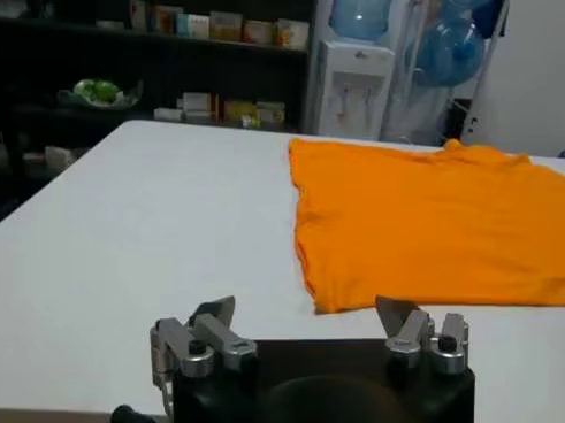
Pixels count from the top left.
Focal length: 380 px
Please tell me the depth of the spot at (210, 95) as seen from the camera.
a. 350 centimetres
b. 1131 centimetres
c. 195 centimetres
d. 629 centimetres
c
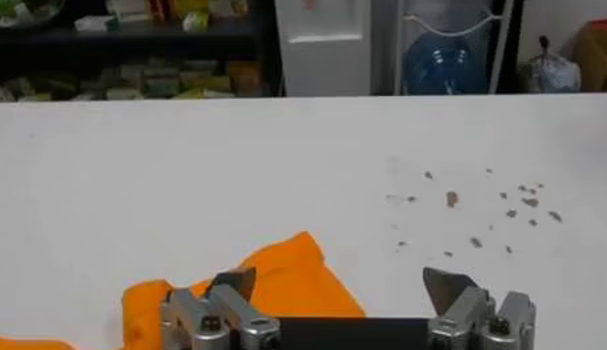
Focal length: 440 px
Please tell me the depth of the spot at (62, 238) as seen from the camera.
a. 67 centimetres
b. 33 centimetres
b
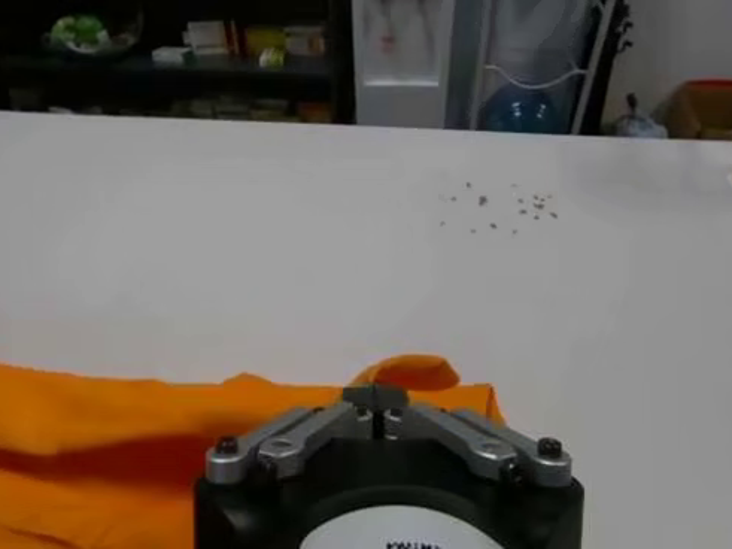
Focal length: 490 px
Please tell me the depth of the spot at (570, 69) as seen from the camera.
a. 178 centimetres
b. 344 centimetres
a
